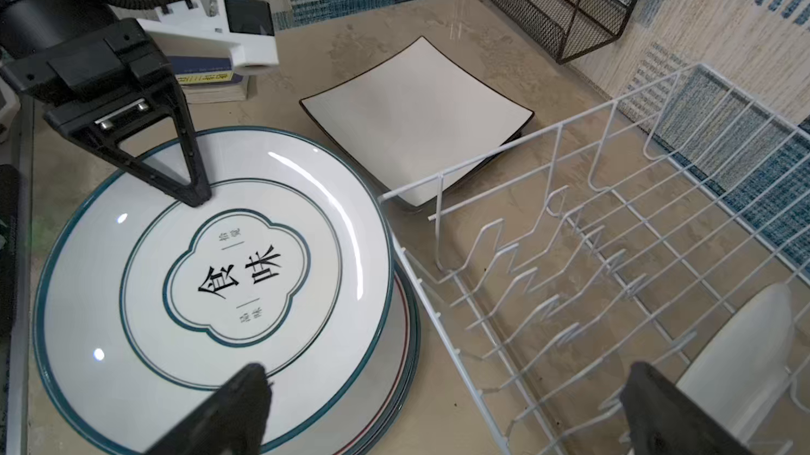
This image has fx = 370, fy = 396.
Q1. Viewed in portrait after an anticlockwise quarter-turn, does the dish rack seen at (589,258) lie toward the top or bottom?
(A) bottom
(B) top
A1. B

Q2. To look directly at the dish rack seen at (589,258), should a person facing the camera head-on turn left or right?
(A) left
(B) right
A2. A

